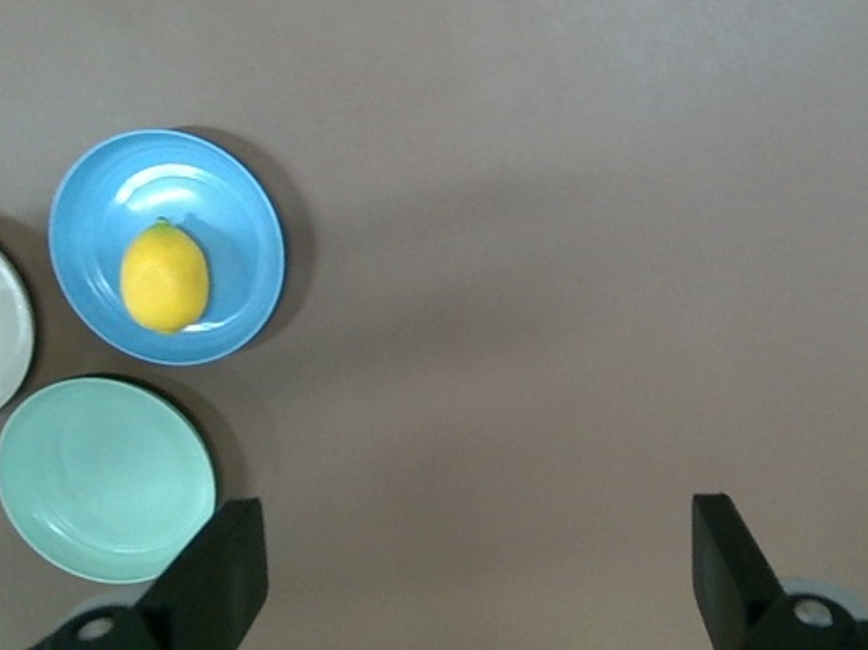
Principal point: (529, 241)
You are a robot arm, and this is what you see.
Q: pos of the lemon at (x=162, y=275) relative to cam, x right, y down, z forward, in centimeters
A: (-27.6, 2.5, 54.4)
